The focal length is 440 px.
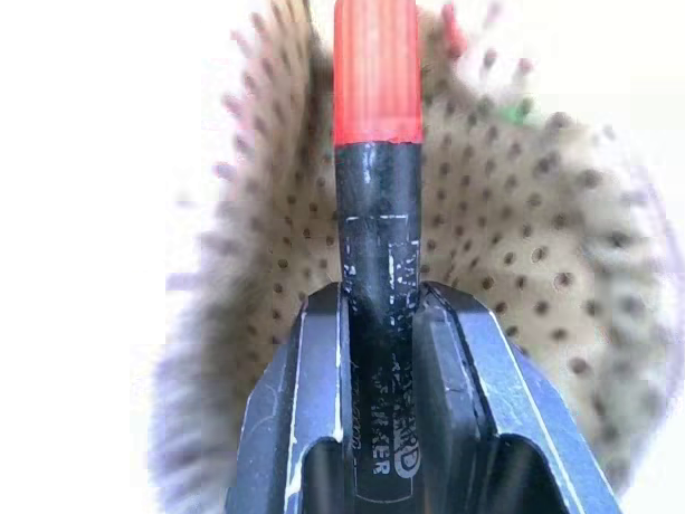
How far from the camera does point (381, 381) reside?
0.274ft

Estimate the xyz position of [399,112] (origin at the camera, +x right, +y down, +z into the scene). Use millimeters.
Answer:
(10, -25, 77)

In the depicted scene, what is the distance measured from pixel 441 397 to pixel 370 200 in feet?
0.116

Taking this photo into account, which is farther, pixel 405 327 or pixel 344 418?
pixel 405 327

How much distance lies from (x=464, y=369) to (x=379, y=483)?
3.5 cm

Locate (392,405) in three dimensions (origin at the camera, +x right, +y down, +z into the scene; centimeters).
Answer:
(1.0, 2.8, 8.4)

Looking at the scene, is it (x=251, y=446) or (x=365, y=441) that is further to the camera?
(x=365, y=441)

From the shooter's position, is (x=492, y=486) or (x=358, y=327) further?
(x=358, y=327)

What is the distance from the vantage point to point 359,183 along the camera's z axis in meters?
0.079

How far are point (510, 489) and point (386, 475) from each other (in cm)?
3.1

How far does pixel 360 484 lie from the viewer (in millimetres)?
84

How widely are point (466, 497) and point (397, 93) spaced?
6.5cm

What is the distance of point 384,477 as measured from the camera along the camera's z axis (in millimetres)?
84

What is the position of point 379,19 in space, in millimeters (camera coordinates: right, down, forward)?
(6, -41, 76)

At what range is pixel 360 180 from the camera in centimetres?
7.9

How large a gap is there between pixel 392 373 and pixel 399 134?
4.4 cm

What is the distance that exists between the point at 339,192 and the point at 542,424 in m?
0.051

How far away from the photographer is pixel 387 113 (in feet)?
0.253

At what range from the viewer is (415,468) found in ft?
0.277

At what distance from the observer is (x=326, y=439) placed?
0.055m

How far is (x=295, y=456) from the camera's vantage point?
0.178ft
